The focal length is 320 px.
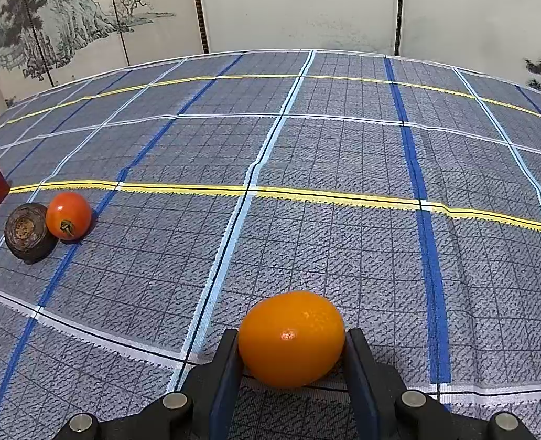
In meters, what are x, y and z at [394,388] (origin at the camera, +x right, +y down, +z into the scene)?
(0.034, 0.046, 0.075)

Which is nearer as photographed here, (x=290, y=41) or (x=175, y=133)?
(x=175, y=133)

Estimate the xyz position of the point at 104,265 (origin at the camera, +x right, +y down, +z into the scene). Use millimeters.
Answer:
(-96, 24, 167)

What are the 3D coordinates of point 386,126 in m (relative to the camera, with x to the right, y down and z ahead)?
(0.094, -0.079, 0.246)

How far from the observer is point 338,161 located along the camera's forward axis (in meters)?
0.213

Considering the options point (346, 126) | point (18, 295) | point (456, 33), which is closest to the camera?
point (18, 295)

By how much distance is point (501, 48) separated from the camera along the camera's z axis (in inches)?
20.32

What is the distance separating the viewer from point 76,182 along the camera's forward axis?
0.777 feet

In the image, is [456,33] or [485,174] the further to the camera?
[456,33]

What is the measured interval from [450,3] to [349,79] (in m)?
0.496

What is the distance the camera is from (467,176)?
0.633 feet

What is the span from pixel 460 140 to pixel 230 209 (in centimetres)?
19.3

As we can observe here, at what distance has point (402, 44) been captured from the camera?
651mm

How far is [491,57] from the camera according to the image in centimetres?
54.6

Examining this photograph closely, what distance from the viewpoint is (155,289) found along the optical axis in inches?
5.99

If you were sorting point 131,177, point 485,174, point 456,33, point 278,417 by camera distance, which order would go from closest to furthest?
point 278,417, point 485,174, point 131,177, point 456,33

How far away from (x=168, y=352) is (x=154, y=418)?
0.065 m

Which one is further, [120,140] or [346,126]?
[120,140]

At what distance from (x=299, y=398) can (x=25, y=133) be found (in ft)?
1.713

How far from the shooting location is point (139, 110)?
1.090 ft

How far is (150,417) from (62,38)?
5.048 feet

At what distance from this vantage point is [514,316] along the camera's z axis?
116 mm

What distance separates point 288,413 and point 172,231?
0.118m
